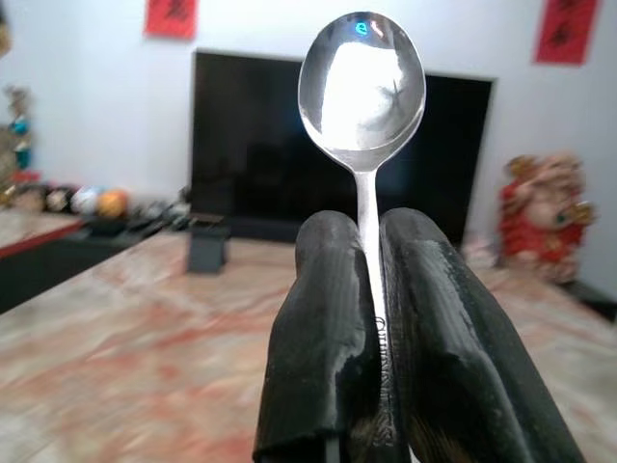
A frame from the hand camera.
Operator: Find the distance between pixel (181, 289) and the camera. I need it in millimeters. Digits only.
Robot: 613
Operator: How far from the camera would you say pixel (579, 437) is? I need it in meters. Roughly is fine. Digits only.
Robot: 0.36
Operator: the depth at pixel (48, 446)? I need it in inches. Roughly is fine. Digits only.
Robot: 12
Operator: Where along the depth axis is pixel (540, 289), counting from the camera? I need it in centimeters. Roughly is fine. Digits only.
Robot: 80
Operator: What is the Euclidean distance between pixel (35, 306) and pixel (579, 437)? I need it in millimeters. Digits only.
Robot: 643
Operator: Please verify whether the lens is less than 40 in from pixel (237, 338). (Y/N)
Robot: Y
